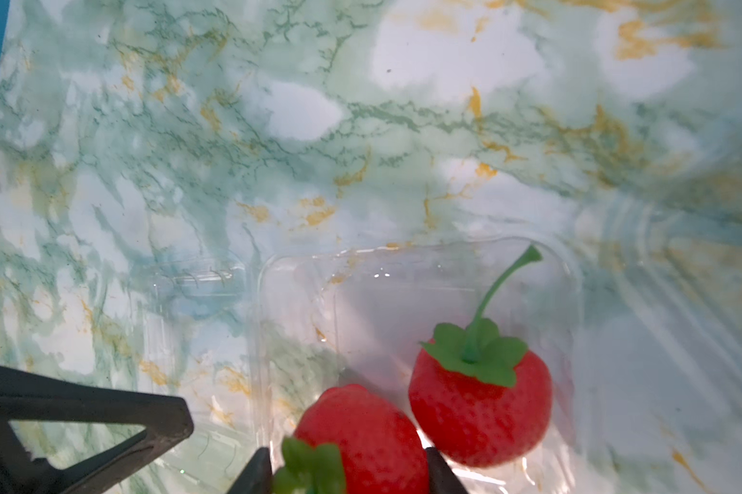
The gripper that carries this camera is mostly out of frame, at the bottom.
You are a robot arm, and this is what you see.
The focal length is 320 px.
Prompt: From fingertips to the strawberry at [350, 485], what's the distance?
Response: Looks like 0.015 m.

